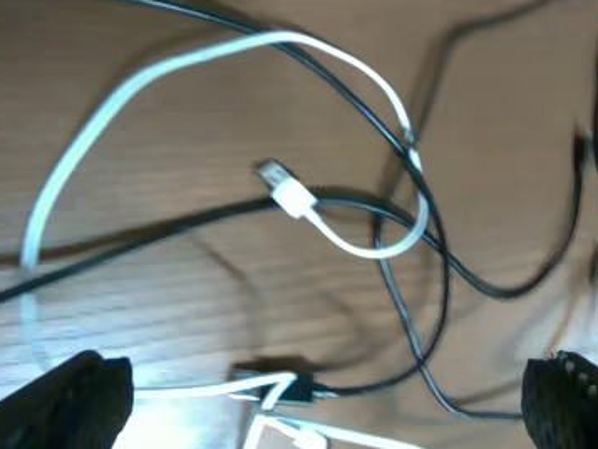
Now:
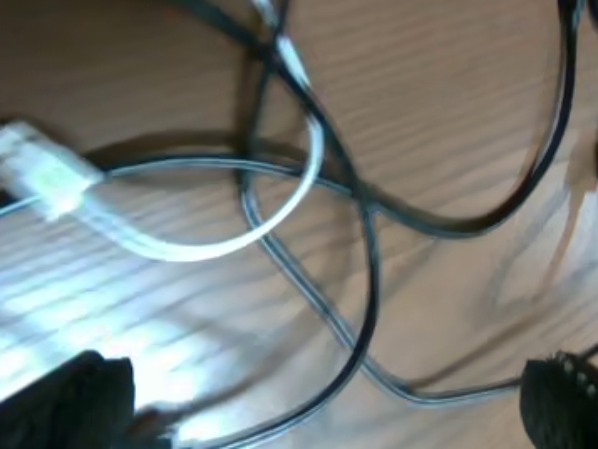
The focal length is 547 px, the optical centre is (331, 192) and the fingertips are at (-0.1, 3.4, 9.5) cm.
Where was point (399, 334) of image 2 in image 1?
[449, 359]
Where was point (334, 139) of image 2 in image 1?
[433, 210]
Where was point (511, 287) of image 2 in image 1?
[524, 348]
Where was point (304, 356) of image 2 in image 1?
[389, 352]
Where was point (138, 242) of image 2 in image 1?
[333, 237]
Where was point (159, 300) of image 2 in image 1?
[321, 287]
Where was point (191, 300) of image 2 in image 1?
[338, 292]
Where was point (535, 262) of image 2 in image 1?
[541, 334]
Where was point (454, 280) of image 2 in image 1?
[488, 332]
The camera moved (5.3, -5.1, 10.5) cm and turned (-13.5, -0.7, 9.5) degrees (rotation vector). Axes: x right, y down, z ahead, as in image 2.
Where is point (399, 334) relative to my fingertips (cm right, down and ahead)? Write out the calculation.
Match in image 1: (449, 359)
Lens distortion: small
Without the rotation = (449, 359) rotated by (13.5, 0.7, -9.5) degrees = (466, 205)
Disparity in y = 205 - 334 = -129 px
Pixels from centre = 205 - 192 = 13 px
Depth = (focal length * move down - pixels from centre * move ahead) / disparity = (547 * (-5.1) - 13 * 10.5) / (-129) = (-2789.7 - 136.5) / (-129) = -2926.2 / (-129) = 22.7 cm
Right of the camera = (x - centre x) * depth / focal length = (399 - 331) * 22.7 / 547 = 2.8 cm
Down from the camera = (y - centre y) * depth / focal length = (334 - 192) * 22.7 / 547 = 5.9 cm
Offset = (right, down, depth) - fingertips = (2.8, 5.9, 22.7) - (-0.1, 3.4, 9.5) = (2.9, 2.5, 13.2) cm
Between the fingers? no
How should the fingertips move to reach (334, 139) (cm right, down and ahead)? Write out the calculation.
Match in image 1: (433, 210)
Lens distortion: small
Without the rotation = (433, 210) rotated by (13.5, 0.7, -9.5) degrees = (433, 62)
Disparity in x = 433 - 334 = 99 px
Pixels from centre = 433 - 331 = 102 px
Depth = (focal length * move right - pixels from centre * move ahead) / disparity = (547 * 5.3 - 102 * 10.5) / 99 = (2899.1 - 1071) / 99 = 1828.1 / 99 = 18.5 cm
Right of the camera = (x - centre x) * depth / focal length = (334 - 331) * 18.5 / 547 = 0.1 cm
Down from the camera = (y - centre y) * depth / focal length = (139 - 192) * 18.5 / 547 = -1.8 cm
Offset = (right, down, depth) - fingertips = (0.1, -1.8, 18.5) - (-0.1, 3.4, 9.5) = (0.2, -5.2, 9.0) cm
Between the fingers? no
